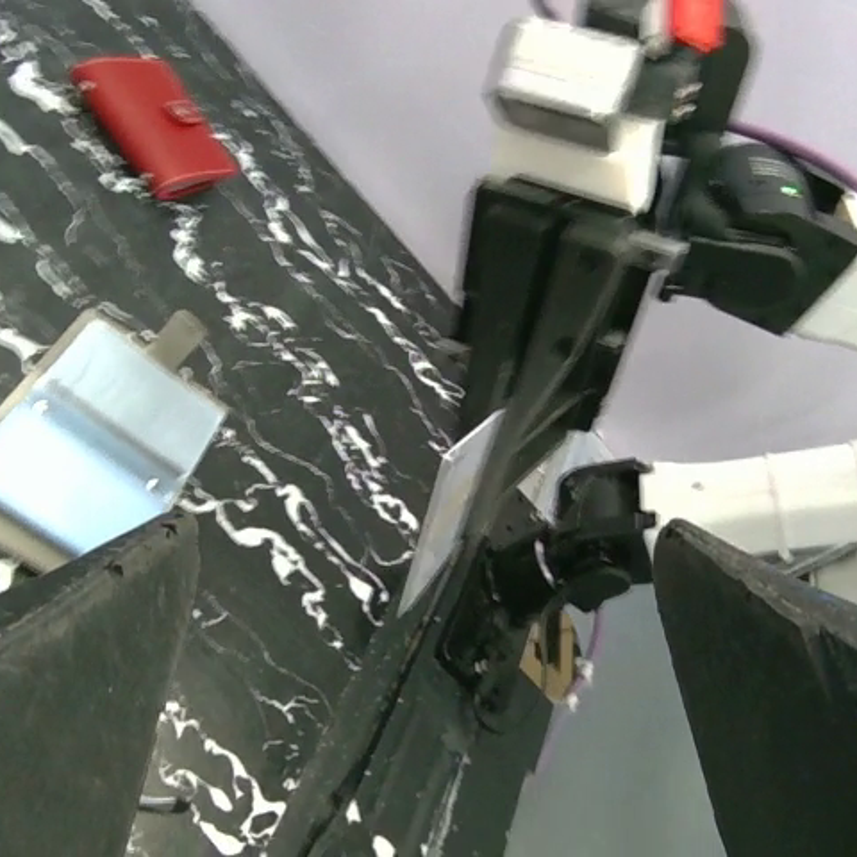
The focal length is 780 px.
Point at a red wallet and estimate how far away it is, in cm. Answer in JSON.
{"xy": [140, 106], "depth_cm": 53.9}
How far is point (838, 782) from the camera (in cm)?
8.2
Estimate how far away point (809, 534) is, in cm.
48.2
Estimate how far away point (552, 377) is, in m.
0.281
